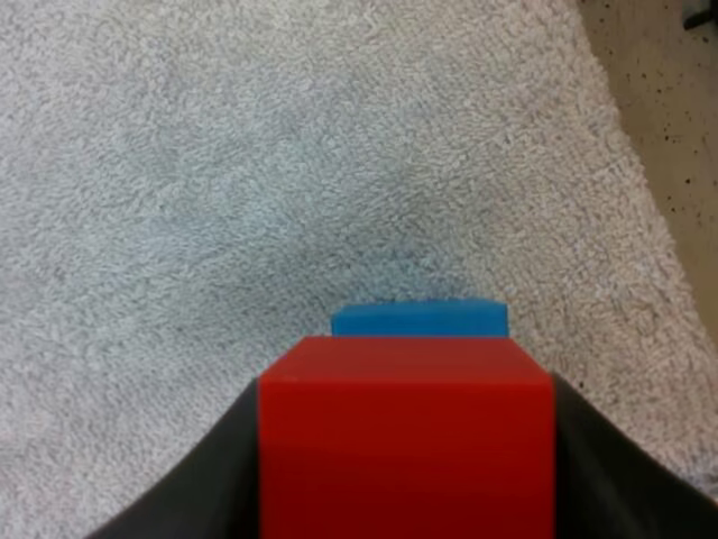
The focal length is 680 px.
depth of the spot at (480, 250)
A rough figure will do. Along the camera's viewing axis, the spot at (480, 250) is 191 mm out.
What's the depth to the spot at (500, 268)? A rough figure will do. The camera's distance to the spot at (500, 268) comes out to 191 mm.
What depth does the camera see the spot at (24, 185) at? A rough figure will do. Looking through the camera, the spot at (24, 185) is about 187 mm away.
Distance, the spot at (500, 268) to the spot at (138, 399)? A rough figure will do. Taking depth into account, the spot at (500, 268) and the spot at (138, 399) are 107 mm apart.
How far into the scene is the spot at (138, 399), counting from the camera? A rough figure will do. From the lens, the spot at (138, 399) is about 189 mm away.
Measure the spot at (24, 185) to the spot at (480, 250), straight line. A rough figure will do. distance from the spot at (24, 185) to the spot at (480, 250) is roughly 126 mm
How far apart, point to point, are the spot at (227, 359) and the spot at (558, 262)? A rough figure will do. The estimated distance from the spot at (558, 262) to the spot at (227, 359) is 96 mm.
